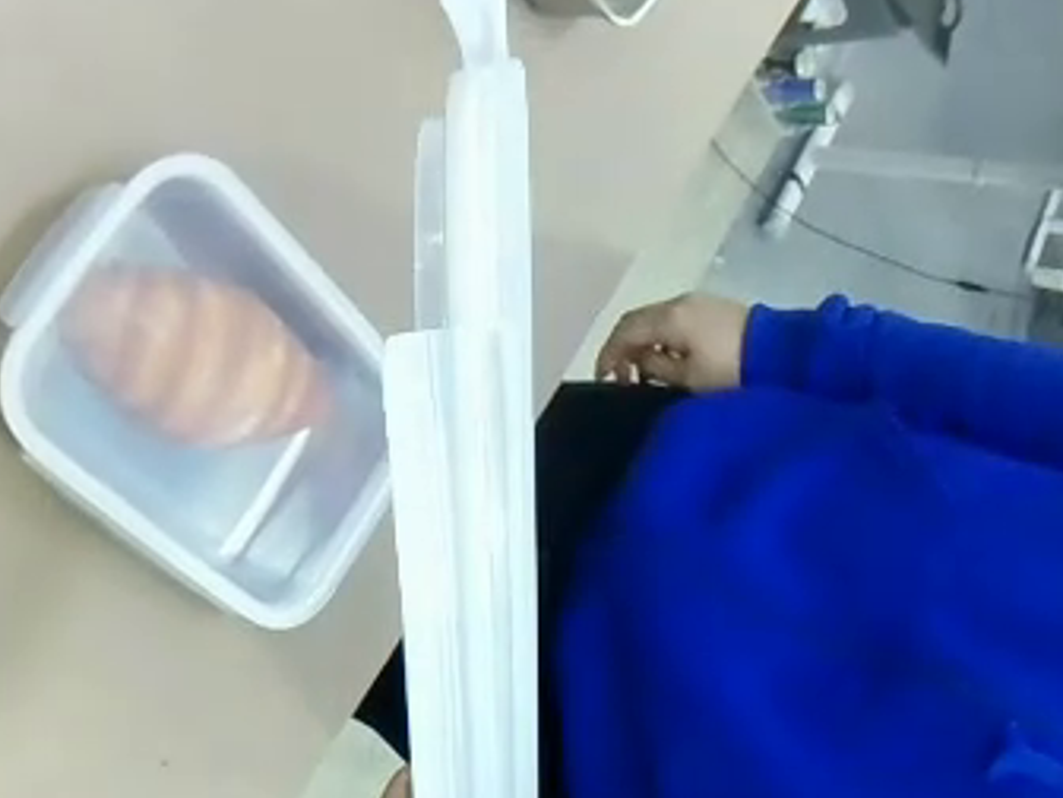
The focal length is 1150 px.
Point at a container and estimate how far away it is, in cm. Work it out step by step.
Position in the image: (191, 378)
Endpoints: (107, 523), (308, 255)
Size in the image = sqrt((308 - 107)^2 + (523 - 255)^2) = 335 px
Real size ≈ 13.6 cm
Distance = focal length * real size / size in the image = 1150 * 13.6 / 335 = 46.7 cm
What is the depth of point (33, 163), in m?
0.428
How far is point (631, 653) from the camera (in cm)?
66.0
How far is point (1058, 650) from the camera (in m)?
0.500
